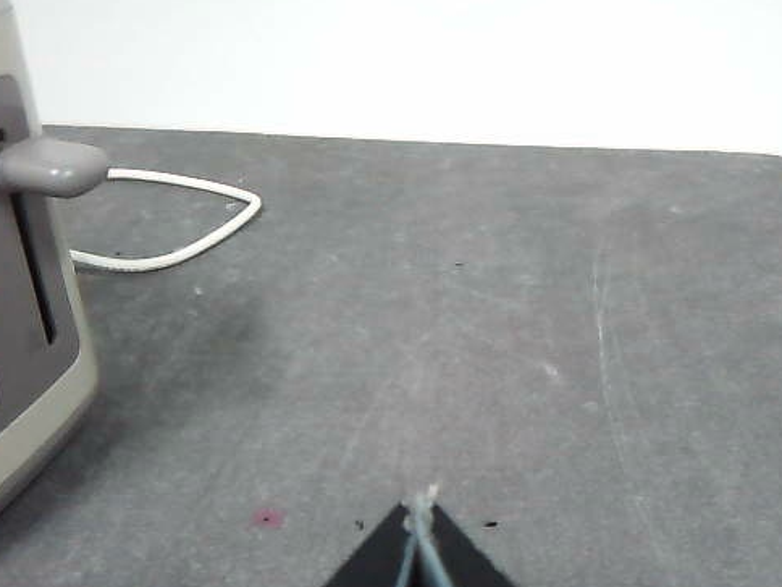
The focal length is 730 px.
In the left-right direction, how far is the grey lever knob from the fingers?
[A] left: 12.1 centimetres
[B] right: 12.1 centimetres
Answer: [A] left: 12.1 centimetres
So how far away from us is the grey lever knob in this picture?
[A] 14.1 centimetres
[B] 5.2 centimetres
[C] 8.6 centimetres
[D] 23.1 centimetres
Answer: [D] 23.1 centimetres
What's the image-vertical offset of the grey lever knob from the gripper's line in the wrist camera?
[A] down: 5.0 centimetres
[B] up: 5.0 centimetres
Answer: [B] up: 5.0 centimetres
